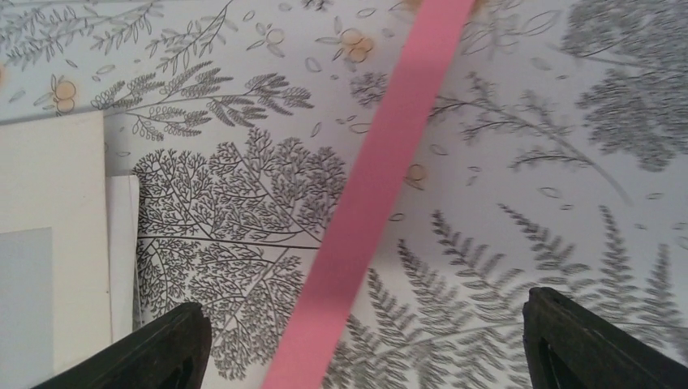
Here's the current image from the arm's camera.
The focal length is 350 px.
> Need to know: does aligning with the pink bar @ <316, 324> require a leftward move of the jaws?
yes
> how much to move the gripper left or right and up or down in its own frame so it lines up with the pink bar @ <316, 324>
left: 14 mm; down: 34 mm
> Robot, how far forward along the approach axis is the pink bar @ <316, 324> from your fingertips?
32 mm
